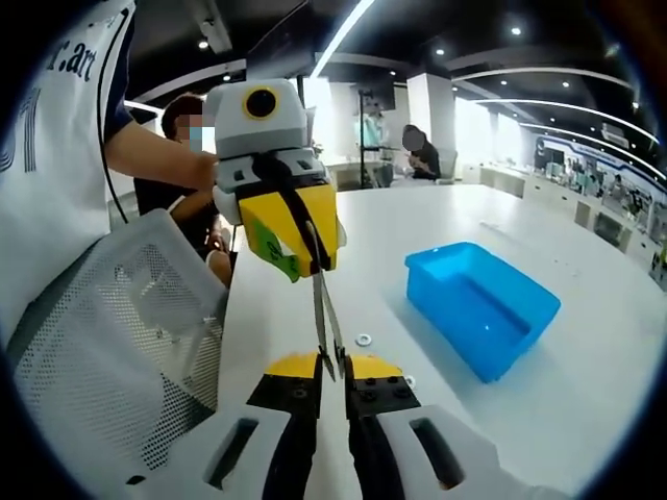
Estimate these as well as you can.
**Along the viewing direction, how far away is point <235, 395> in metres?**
0.152 m

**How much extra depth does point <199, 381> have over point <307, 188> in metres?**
0.057 m

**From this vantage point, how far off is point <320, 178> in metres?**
0.131 m

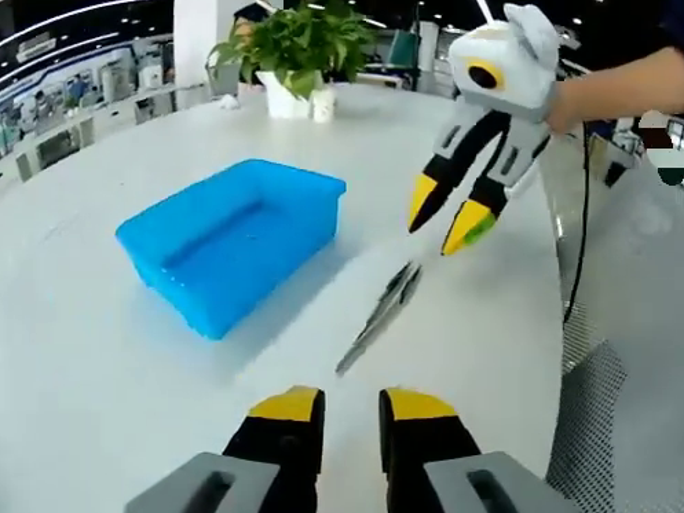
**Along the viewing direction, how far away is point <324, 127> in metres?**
0.613 m

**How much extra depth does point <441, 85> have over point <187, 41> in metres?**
2.375 m

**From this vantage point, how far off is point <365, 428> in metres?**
0.137 m

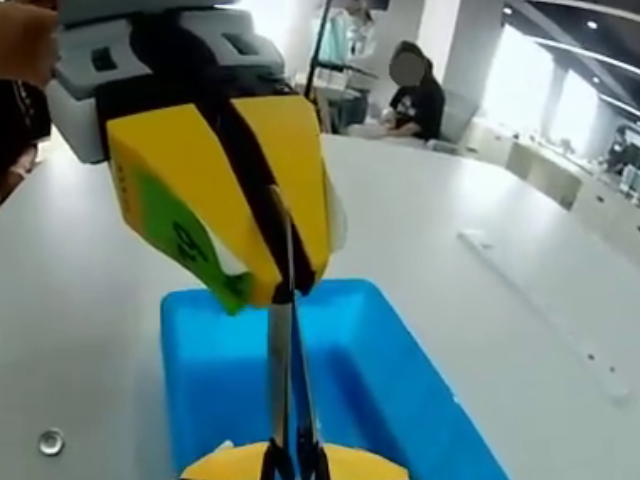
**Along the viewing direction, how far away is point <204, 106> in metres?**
0.083 m

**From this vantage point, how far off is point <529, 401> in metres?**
0.214 m

